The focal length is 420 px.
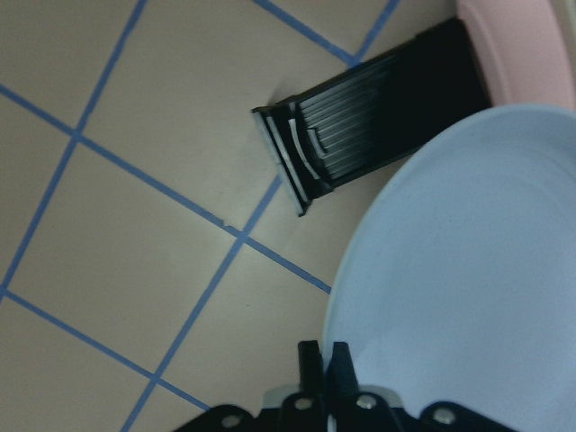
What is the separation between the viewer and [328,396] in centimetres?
12.9

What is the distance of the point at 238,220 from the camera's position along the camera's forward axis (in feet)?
1.624

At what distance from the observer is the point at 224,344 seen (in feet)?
1.728

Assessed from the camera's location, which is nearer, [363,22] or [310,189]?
[310,189]

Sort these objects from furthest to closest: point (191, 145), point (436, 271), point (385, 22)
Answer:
point (191, 145) → point (385, 22) → point (436, 271)

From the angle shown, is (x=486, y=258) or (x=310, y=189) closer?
(x=486, y=258)

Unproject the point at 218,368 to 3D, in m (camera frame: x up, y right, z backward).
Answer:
(-0.196, -0.094, -0.532)

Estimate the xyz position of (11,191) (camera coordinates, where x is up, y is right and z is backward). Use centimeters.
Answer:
(2.9, -33.8, -49.9)

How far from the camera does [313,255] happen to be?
1.644ft

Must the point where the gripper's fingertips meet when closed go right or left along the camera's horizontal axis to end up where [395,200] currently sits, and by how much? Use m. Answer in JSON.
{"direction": "right", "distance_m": 0.032}

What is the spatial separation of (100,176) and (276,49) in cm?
25.2

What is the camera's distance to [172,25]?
1.481 feet

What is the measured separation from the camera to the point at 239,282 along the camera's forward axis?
0.512 m

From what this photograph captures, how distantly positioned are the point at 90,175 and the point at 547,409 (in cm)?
48.6

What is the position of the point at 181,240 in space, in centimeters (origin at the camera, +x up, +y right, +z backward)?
(-3.1, -13.5, -50.7)

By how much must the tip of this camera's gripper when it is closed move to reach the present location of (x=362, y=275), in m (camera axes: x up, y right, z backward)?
(0.032, 0.018, -0.019)

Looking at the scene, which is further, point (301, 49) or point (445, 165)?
point (301, 49)

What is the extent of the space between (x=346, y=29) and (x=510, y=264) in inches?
12.82

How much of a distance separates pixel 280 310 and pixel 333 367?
1.261ft

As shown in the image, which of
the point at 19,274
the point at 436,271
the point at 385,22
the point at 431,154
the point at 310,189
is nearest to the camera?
the point at 431,154

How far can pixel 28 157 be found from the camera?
488 millimetres

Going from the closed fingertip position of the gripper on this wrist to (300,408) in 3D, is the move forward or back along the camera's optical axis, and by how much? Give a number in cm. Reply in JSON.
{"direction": "back", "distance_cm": 4.9}

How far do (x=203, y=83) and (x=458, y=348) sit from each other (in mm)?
376

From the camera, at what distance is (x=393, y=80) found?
0.401 m

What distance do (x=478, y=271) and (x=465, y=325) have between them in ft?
0.088

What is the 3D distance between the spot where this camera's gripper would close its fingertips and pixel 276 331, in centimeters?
37.2

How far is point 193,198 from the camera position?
0.490m
